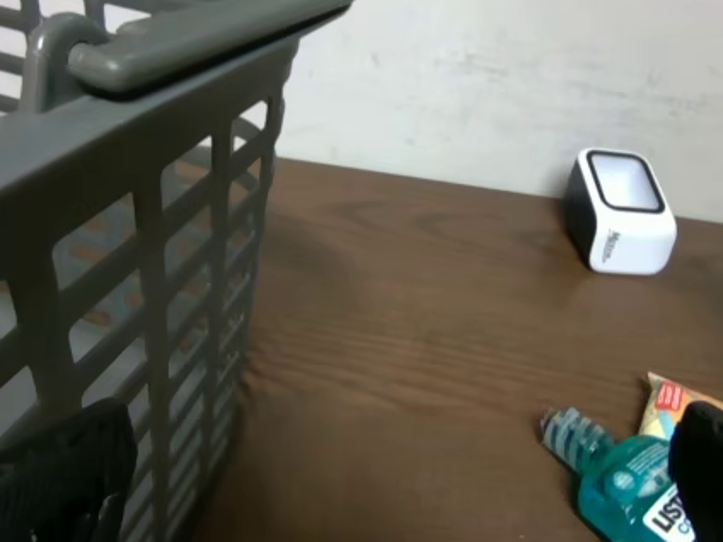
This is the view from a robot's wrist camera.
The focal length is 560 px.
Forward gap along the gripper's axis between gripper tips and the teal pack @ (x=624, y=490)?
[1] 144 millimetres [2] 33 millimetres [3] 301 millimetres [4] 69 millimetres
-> [1]
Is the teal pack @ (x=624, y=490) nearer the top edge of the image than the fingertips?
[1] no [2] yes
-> [1]
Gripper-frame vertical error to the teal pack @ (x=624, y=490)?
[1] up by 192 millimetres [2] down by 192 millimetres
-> [2]
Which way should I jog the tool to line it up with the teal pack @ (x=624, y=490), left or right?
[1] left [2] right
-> [2]
